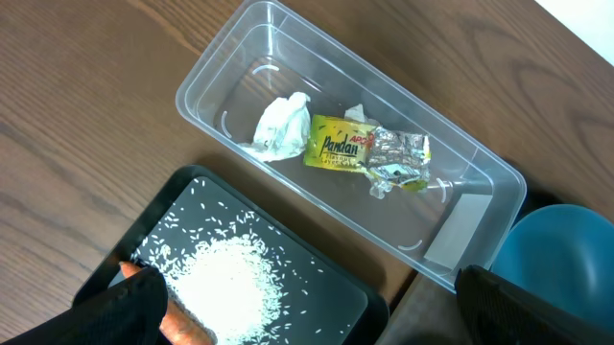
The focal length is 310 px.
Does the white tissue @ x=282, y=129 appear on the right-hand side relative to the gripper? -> no
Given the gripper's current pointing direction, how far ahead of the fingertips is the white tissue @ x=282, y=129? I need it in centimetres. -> 24.1 cm
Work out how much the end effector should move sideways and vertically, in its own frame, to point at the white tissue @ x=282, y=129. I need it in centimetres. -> left 2.8 cm, then down 3.1 cm
